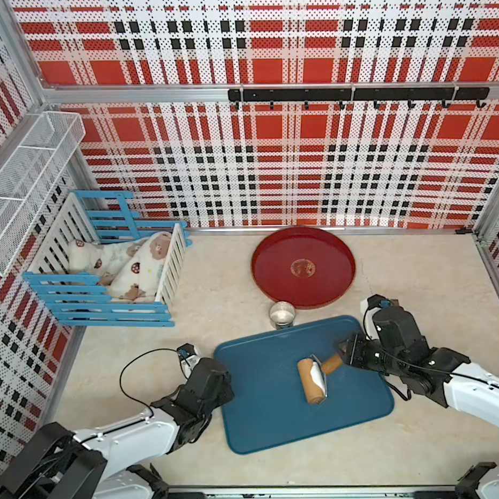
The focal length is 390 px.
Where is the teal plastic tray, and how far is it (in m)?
(270, 407), 0.872 m
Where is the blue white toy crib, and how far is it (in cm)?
(103, 217), 119.0 cm
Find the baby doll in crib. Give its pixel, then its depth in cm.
(130, 270), 105.5 cm
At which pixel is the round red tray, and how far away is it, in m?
(304, 267), 1.142 m
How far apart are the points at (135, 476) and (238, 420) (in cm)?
25.4
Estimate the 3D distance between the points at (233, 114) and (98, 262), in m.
0.54
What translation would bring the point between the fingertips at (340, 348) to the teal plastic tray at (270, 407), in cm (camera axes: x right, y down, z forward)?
-15.1, 13.6, 1.9
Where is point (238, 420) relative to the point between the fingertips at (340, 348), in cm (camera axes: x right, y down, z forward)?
-22.2, 15.9, 0.4
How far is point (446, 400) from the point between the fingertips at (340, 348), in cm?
29.1
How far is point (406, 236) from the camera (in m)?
1.25
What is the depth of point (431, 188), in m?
1.18
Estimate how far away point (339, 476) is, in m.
0.80
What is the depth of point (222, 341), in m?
0.98
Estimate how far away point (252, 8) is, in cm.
79.5
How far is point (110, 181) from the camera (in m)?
1.15
